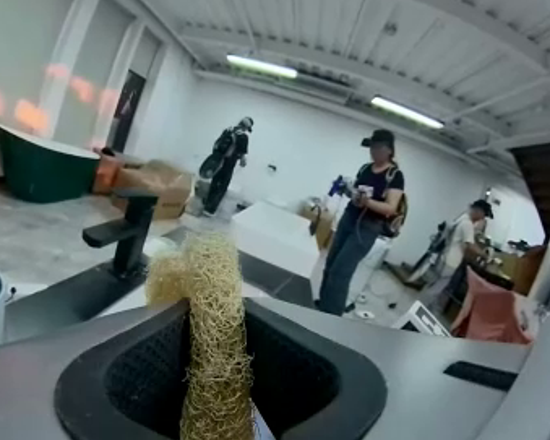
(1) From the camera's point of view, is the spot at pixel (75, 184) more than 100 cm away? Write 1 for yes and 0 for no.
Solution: 1
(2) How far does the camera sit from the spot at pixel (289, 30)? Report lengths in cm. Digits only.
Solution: 275.0
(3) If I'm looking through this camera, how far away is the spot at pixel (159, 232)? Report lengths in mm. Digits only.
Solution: 2414
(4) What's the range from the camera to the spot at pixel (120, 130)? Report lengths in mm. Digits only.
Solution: 3422
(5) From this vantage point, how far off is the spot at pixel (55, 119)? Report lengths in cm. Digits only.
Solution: 188.5
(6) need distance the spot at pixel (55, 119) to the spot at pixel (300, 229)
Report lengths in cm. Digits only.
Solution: 301.1
